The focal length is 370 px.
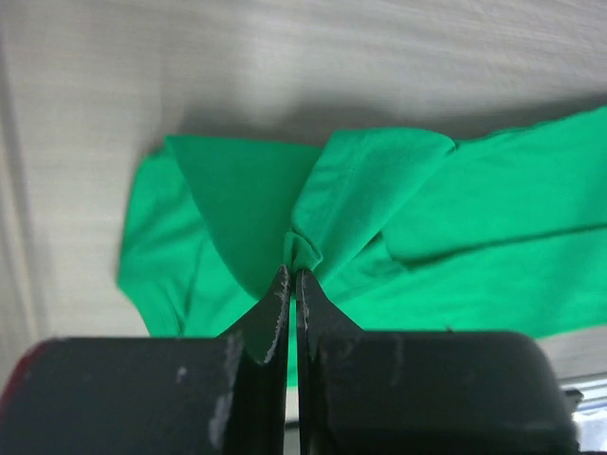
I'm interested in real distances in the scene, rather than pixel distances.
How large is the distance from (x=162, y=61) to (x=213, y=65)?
31 millimetres

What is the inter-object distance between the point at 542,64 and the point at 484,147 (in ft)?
0.254

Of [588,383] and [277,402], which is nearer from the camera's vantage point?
[277,402]

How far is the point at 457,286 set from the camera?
1.252 ft

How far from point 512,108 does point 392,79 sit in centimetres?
11.7

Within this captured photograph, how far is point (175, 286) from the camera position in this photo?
29.4 centimetres

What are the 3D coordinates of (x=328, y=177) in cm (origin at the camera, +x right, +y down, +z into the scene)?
(1.4, -3.0, 21.7)

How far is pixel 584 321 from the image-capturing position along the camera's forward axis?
47.6 centimetres

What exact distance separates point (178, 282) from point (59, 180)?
11.0 centimetres

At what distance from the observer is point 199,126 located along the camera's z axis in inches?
9.77

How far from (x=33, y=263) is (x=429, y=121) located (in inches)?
12.19

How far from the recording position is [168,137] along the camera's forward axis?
0.232 meters

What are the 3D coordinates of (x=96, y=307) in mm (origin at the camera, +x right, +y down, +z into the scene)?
(-161, 60, 285)

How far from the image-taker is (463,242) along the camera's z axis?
35.6 centimetres

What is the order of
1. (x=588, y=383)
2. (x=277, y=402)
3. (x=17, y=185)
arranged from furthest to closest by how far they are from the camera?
(x=588, y=383)
(x=17, y=185)
(x=277, y=402)

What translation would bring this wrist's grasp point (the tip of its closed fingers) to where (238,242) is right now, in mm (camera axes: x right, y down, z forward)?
(-32, -11, 53)

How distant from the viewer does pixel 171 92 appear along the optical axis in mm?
235

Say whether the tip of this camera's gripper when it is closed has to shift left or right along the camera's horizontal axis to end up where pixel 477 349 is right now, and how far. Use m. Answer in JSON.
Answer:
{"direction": "right", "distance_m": 0.019}

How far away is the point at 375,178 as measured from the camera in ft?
0.740

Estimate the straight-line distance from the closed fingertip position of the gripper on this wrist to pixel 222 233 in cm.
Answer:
6.9

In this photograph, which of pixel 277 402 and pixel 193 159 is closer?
pixel 277 402

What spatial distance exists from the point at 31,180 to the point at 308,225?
18.1 centimetres

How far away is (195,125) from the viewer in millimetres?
248

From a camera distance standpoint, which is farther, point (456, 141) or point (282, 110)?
point (456, 141)

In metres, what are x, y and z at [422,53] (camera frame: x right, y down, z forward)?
(0.085, -0.127, 0.267)

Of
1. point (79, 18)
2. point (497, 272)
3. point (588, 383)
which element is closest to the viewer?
point (79, 18)

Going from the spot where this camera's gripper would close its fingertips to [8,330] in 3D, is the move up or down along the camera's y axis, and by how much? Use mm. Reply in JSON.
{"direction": "down", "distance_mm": 57}
